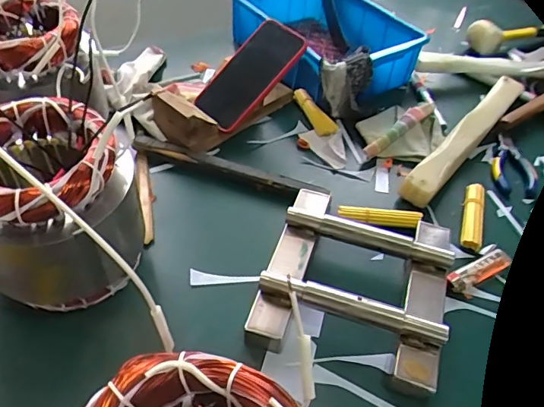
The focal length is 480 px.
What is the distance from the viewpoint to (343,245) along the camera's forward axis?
53.0 centimetres

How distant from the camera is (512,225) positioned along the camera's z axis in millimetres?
586

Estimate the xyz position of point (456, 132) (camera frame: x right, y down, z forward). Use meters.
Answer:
(0.248, -0.096, 0.643)

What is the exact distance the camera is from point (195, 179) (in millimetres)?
608

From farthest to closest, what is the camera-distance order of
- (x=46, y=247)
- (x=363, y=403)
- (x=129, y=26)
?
1. (x=129, y=26)
2. (x=363, y=403)
3. (x=46, y=247)

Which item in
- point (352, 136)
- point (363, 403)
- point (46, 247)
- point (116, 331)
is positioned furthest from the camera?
point (352, 136)

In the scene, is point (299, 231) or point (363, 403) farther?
point (299, 231)

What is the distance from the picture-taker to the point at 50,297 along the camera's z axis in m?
0.436

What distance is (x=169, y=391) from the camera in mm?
260

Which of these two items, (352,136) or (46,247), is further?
(352,136)

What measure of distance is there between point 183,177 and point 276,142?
14.5cm

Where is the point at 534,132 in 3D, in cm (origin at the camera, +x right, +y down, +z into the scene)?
(38.9, -10.5, 70.7)

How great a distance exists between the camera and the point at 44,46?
1.633 feet

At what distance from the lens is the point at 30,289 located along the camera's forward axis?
0.427 meters

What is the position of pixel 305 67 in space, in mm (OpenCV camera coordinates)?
(49, -197, 694)

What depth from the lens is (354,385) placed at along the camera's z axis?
43.6 cm

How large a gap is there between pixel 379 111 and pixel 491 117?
0.158 m

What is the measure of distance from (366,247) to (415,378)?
0.147 meters

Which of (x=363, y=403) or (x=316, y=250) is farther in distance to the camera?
(x=316, y=250)

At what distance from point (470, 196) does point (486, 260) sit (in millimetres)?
98

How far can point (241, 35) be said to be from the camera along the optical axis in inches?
32.00

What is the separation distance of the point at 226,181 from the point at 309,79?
0.217m

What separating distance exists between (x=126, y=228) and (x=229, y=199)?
0.523 feet
